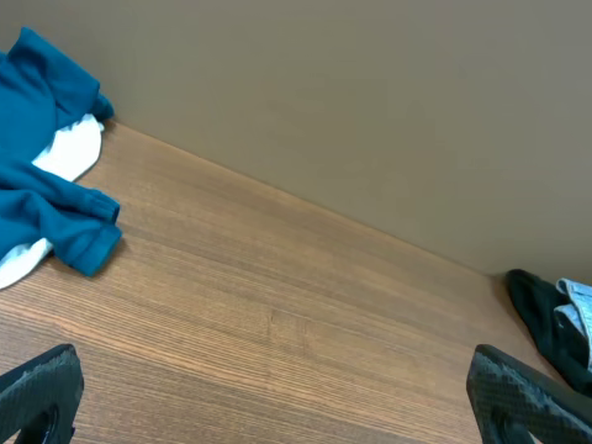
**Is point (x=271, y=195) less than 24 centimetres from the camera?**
no

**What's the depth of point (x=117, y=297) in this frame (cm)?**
31

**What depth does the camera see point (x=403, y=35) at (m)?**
0.51

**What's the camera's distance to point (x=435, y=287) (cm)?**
60

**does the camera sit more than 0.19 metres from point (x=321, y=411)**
yes

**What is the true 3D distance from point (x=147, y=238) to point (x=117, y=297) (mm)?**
87

